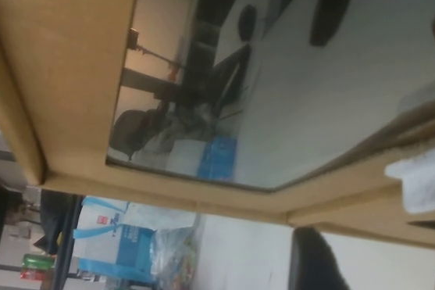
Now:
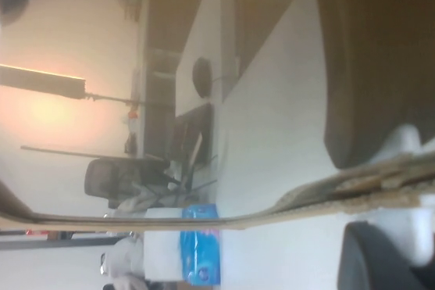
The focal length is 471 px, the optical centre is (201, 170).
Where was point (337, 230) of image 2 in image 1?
out of view
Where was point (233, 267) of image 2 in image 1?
out of view
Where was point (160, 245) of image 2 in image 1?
out of view
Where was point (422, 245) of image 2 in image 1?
on the gripper
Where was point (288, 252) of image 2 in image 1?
out of view
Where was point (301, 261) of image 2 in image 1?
out of view
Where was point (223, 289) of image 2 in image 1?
out of view
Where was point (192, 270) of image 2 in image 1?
out of view
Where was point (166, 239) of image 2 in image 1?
out of view
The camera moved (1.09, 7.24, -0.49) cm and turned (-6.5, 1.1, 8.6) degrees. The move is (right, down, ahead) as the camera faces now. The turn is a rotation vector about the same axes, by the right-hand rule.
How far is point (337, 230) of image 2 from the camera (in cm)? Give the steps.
In image 1: out of view, so can't triangulate
Depth ≈ 50.8 cm
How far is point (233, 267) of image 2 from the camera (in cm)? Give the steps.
In image 1: out of view, so can't triangulate
Depth ≈ 86.2 cm
